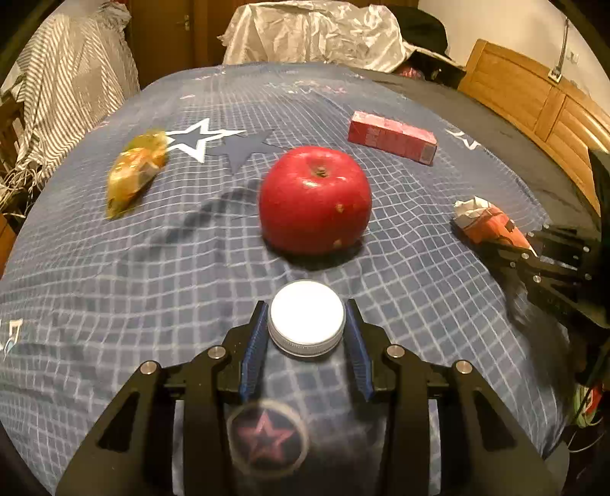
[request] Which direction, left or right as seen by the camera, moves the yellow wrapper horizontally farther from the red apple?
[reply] Left.
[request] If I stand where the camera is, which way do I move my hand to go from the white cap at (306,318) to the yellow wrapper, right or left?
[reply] Left.
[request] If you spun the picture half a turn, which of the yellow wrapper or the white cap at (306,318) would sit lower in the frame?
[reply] The yellow wrapper.
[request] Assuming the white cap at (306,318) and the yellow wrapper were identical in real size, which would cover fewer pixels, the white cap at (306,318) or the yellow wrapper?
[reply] The yellow wrapper.
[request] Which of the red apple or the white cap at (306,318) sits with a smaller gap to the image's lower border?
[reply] The white cap.
